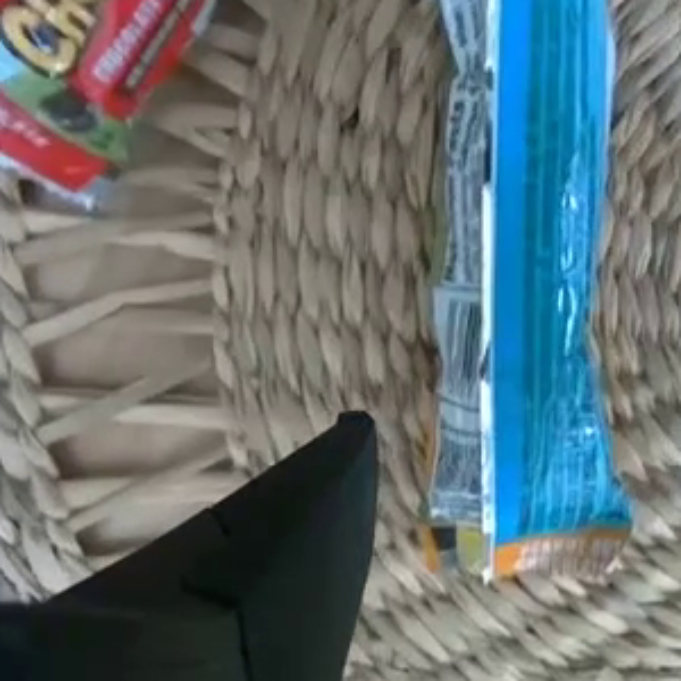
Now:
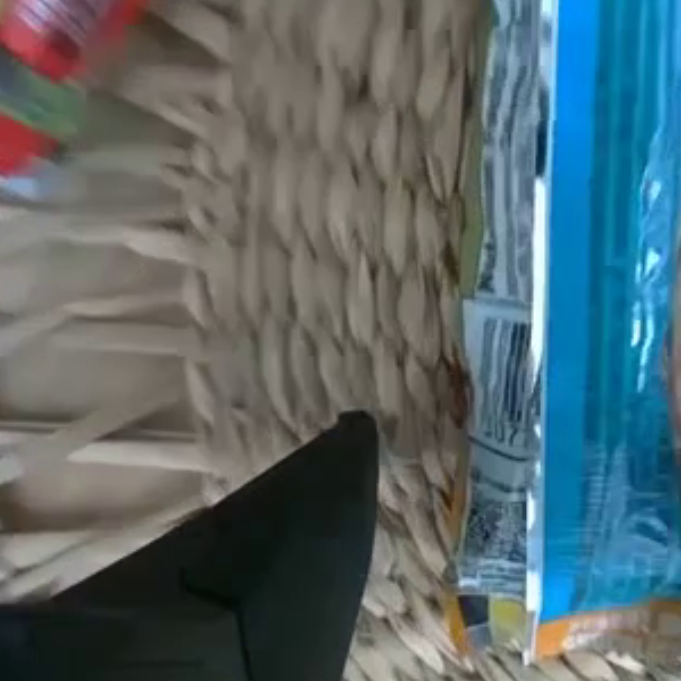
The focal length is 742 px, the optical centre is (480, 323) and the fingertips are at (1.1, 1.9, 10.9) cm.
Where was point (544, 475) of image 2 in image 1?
[495, 425]
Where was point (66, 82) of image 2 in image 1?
[123, 120]
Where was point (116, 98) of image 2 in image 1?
[155, 129]
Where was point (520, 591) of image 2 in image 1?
[478, 518]
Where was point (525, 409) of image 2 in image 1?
[478, 369]
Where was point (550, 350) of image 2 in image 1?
[496, 324]
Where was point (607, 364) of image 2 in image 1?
[539, 332]
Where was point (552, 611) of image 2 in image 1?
[505, 536]
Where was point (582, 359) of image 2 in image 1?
[519, 328]
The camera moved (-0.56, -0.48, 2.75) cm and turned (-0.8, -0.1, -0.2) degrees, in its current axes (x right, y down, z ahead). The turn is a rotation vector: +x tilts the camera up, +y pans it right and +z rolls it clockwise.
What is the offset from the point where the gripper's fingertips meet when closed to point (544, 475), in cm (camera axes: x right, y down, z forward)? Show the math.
Same point in image 1: (495, 425)
Lens distortion: small
Without the rotation = (495, 425) rotated by (0.8, 0.1, 0.2) degrees = (496, 415)
Parallax in y = 415 - 475 = -60 px
Pixels from centre = 415 - 323 = 92 px
Depth = (focal length × move down - pixels from centre × move ahead) / parallax = (742 × (-0.48) - 92 × 2.75) / (-60) = (-356.16 - 253) / (-60) = -609.16 / (-60) = 10.2 cm
Right of the camera = (x - centre x) × depth / focal length = (544 - 480) × 10.2 / 742 = 0.9 cm
Down from the camera = (y - centre y) × depth / focal length = (475 - 323) × 10.2 / 742 = 2.1 cm
From the fingertips = (right, down, depth) - fingertips = (0.9, 2.1, 10.2) - (1.1, 1.9, 10.9) = (-0.2, 0.2, -0.7) cm
Between the fingers? yes
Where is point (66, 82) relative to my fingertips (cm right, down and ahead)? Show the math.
Same point in image 1: (123, 120)
Lens distortion: small
Without the rotation = (123, 120) rotated by (0.8, 0.1, 0.2) degrees = (124, 108)
Parallax in x = 124 - 66 = 58 px
Pixels from centre = 124 - 480 = -356 px
Depth = (focal length × move right - pixels from centre × move ahead) / parallax = (742 × (-0.56) - (-356) × 2.75) / 58 = (-415.52 - (-979)) / 58 = 563.48 / 58 = 9.7 cm
Right of the camera = (x - centre x) × depth / focal length = (66 - 480) × 9.7 / 742 = -5.4 cm
Down from the camera = (y - centre y) × depth / focal length = (82 - 323) × 9.7 / 742 = -3.2 cm
From the fingertips = (right, down, depth) - fingertips = (-5.4, -3.2, 9.7) - (1.1, 1.9, 10.9) = (-6.5, -5.1, -1.2) cm
Between the fingers? no
